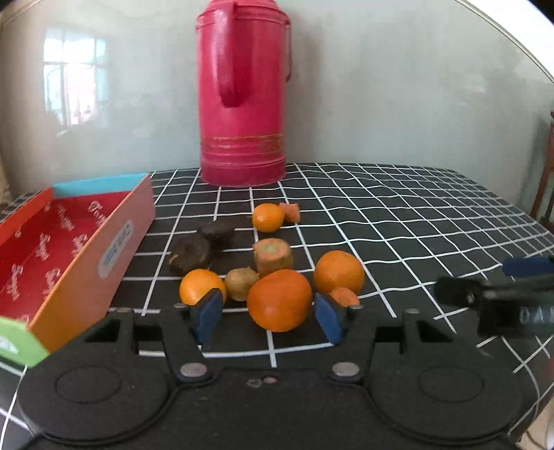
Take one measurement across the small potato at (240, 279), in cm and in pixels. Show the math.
Real size ≈ 2.5 cm
Opposite edges: (230, 297), (248, 267)
Size in pixels = sqrt((248 - 230)^2 + (297 - 267)^2) = 35 px
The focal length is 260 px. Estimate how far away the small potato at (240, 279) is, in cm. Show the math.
Distance = focal length * real size / size in pixels = 260 * 2.5 / 35 = 18.6 cm
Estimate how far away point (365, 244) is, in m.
0.255
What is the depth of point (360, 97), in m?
0.473
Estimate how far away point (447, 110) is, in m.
0.499
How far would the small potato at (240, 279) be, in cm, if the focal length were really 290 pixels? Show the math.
Distance = focal length * real size / size in pixels = 290 * 2.5 / 35 = 20.7 cm
